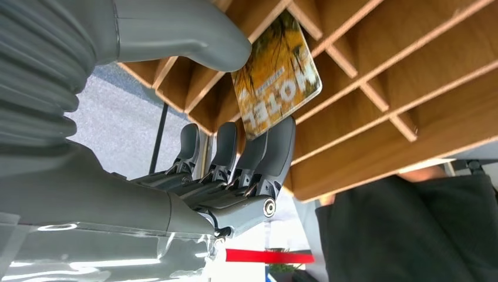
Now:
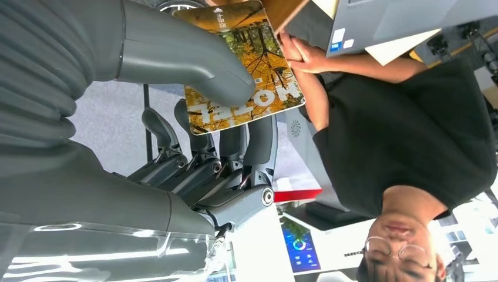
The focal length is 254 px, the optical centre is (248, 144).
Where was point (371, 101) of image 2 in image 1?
[381, 194]
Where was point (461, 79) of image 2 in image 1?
[480, 198]
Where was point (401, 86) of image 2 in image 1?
[415, 187]
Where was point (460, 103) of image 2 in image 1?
[475, 224]
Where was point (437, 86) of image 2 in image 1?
[453, 199]
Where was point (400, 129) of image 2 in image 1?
[406, 232]
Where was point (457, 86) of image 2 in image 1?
[474, 204]
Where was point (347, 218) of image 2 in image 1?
out of view
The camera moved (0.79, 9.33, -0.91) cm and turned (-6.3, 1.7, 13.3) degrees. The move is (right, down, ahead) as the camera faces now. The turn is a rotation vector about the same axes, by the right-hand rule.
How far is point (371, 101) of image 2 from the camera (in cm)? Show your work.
Same point in image 1: (381, 194)
Lens distortion: small
Corrected for the turn = (381, 194) rotated by (6.3, -1.7, -13.3) degrees = (375, 135)
Shift in y = 135 − 101 = 34 px
Pixels from centre = 135 − 144 = -9 px
Depth = (focal length × move down − pixels from centre × move ahead) ÷ shift = (254 × 9.33 − (-9) × (-0.91)) ÷ 34 = (2369.82 − 8.19) ÷ 34 = 2361.63 ÷ 34 = 69.5 cm
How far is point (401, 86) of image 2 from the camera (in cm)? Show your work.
Same point in image 1: (415, 187)
Lens distortion: small
Corrected for the turn = (415, 187) rotated by (6.3, -1.7, -13.3) degrees = (406, 121)
Shift in y = 121 − 86 = 35 px
Pixels from centre = 121 − 144 = -23 px
Depth = (focal length × move down − pixels from centre × move ahead) ÷ shift = (254 × 9.33 − (-23) × (-0.91)) ÷ 35 = (2369.82 − 20.93) ÷ 35 = 2348.89 ÷ 35 = 67.1 cm
